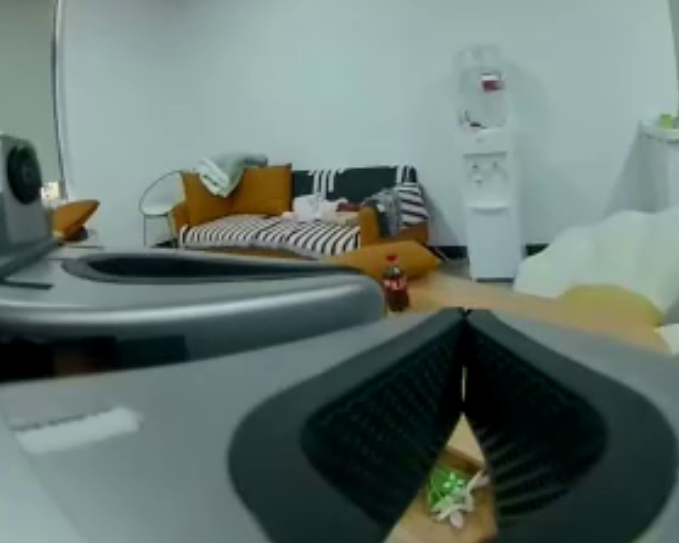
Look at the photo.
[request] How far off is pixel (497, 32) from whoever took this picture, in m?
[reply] About 1.605 meters.
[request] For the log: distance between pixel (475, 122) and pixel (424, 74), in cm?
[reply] Approximately 53.7 centimeters.
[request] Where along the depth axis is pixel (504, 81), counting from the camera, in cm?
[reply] Approximately 156.3 centimeters.
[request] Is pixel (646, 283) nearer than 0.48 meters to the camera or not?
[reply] No.
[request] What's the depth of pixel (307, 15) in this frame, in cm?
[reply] Estimated at 220.1 centimeters.
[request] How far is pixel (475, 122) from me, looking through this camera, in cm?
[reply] Close to 167.9 centimeters.
